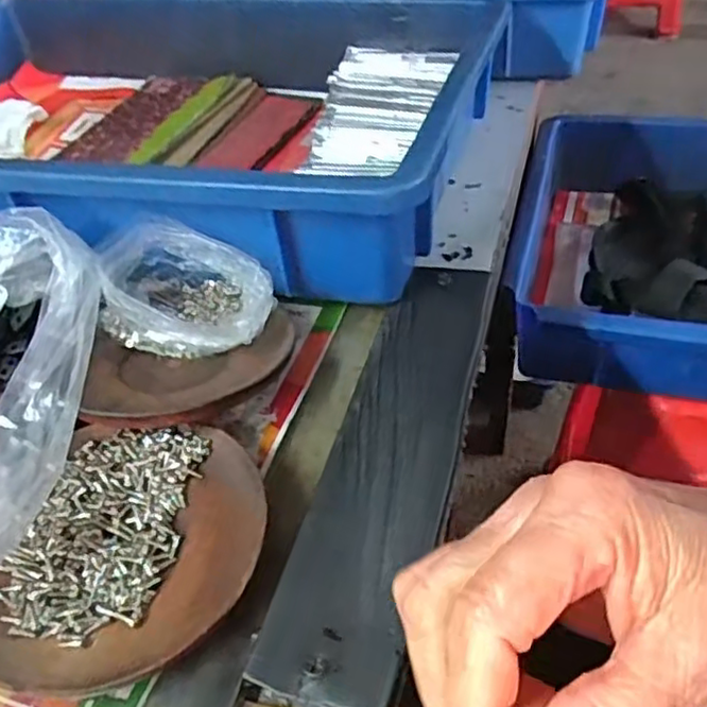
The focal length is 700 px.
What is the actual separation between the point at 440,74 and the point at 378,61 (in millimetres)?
49

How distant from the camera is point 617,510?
17.1 cm

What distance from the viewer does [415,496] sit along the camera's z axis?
276mm

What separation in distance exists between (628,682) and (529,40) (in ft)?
1.637

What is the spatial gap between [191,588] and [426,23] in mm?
426

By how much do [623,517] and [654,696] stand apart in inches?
1.61

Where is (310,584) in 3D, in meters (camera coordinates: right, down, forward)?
(-0.015, 0.082, 0.247)

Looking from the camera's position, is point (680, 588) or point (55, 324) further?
point (55, 324)

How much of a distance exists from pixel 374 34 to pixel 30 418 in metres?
0.384

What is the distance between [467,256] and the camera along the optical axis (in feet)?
1.317

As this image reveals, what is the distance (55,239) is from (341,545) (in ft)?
0.677

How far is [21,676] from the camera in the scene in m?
0.227

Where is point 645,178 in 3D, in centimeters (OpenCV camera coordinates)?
(26.3, -15.7, 62.8)

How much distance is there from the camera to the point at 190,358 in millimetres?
340

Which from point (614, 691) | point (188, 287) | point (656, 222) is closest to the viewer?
point (614, 691)

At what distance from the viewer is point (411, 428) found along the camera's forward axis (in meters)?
0.299

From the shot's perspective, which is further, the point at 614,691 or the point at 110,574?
the point at 110,574

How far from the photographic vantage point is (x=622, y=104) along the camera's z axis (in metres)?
2.301

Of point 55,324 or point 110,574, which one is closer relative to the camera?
point 110,574

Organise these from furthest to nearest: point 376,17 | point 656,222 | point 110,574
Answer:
1. point 656,222
2. point 376,17
3. point 110,574

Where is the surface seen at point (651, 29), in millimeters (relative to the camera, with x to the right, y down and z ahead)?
(1070, -1165, 2507)

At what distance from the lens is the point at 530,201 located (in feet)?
1.854

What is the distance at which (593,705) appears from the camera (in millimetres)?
164
